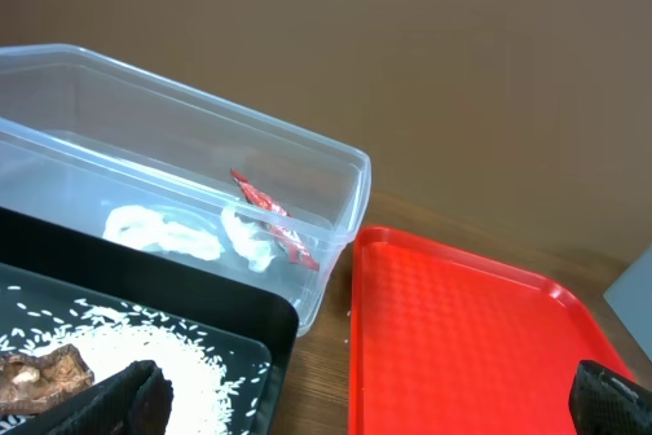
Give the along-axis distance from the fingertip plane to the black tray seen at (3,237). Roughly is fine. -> ~18 cm.
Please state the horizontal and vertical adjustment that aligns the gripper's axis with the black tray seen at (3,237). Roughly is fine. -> Left: 25 cm, down: 5 cm.
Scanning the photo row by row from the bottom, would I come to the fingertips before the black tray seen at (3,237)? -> Yes.
